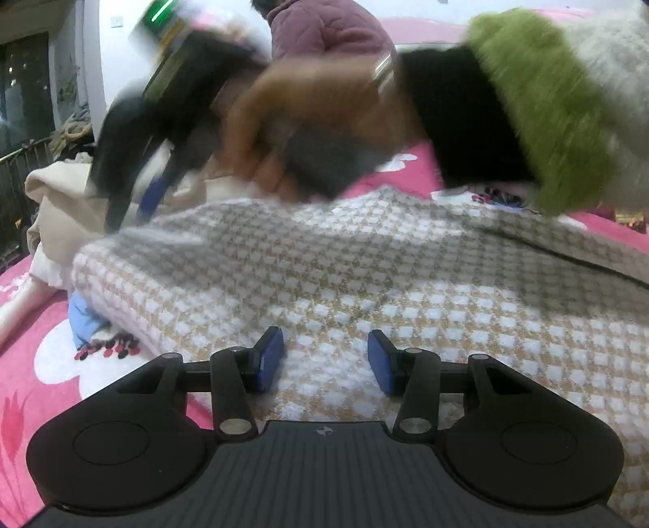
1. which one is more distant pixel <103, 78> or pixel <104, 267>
It's pixel <103, 78>.
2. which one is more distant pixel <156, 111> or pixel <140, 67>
It's pixel <140, 67>.
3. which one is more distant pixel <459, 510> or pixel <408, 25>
It's pixel <408, 25>.
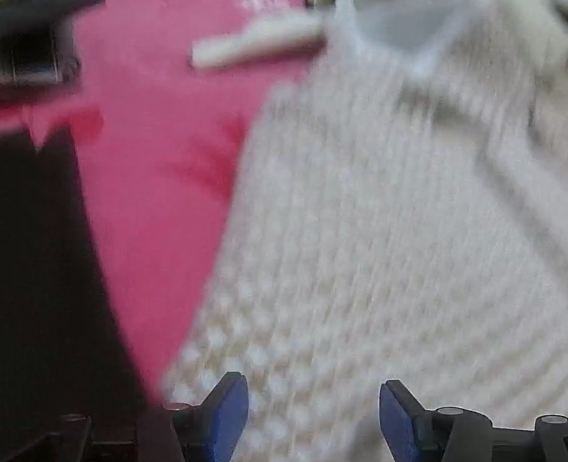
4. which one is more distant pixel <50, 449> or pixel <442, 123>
It's pixel <442, 123>.
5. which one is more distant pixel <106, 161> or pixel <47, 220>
It's pixel <106, 161>.
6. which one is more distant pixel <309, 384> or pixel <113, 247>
It's pixel <113, 247>.
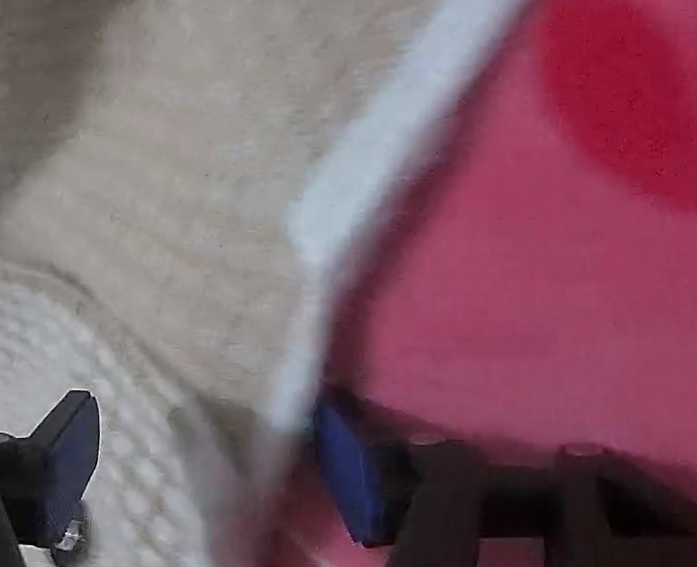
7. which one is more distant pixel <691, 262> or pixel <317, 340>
It's pixel <317, 340>.
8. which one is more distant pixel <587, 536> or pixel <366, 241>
It's pixel <366, 241>.
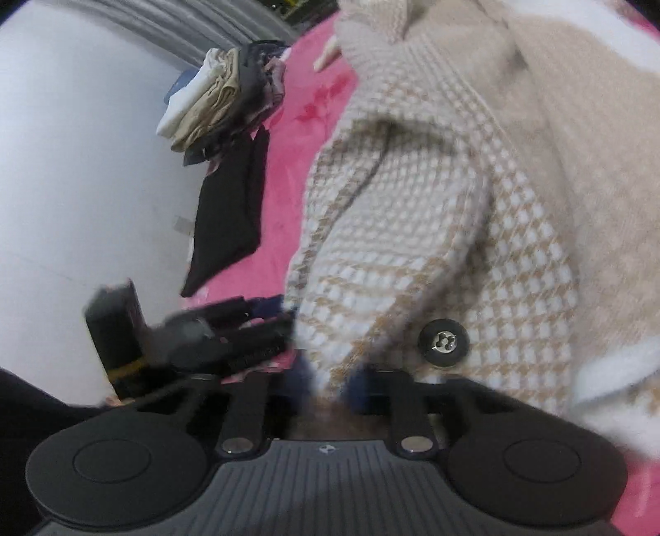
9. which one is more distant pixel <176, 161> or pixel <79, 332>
It's pixel <176, 161>.
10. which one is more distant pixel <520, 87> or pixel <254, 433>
It's pixel <520, 87>.
